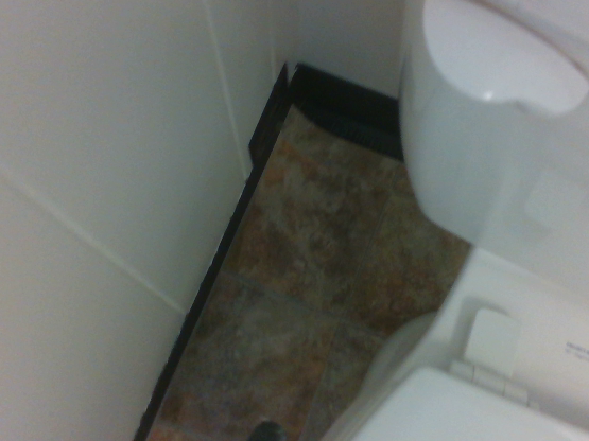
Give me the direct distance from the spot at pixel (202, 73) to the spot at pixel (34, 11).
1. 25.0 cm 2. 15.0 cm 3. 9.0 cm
1. 25.0 cm
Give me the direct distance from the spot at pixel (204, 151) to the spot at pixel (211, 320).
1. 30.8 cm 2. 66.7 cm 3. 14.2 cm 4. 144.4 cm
1. 30.8 cm
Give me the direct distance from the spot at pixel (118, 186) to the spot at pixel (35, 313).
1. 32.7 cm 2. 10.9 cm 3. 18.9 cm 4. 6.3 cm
2. 10.9 cm
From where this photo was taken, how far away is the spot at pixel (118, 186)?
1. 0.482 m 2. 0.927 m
1. 0.482 m
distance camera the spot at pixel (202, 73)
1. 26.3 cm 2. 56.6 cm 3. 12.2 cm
2. 56.6 cm
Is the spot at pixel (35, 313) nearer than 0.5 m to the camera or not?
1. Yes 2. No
1. Yes
